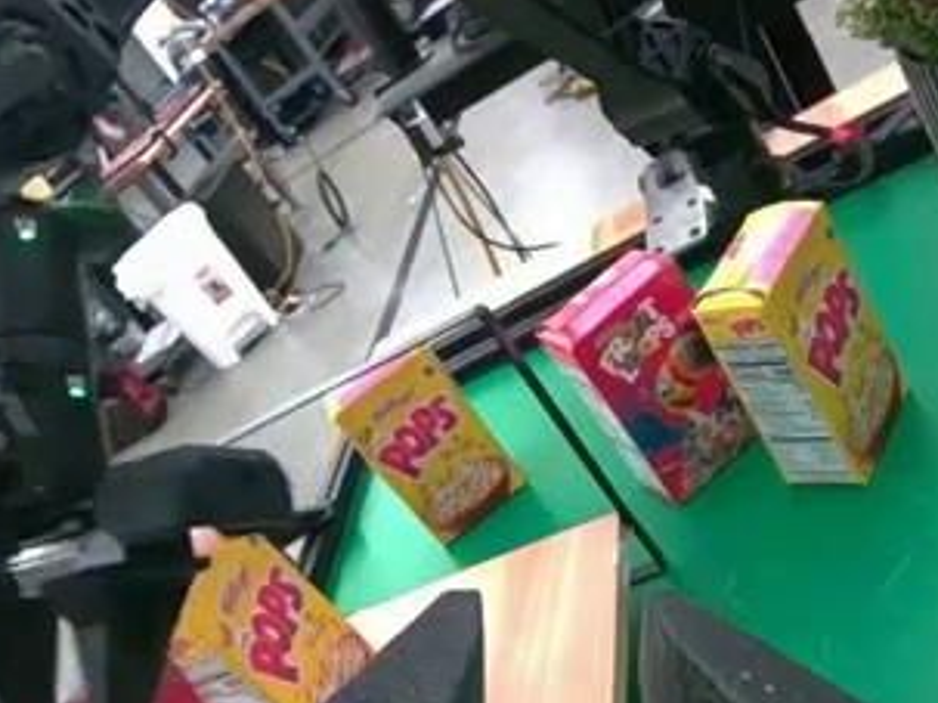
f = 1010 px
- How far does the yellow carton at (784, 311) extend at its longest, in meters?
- 0.137 m
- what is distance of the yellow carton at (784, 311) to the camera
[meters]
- 0.447 m
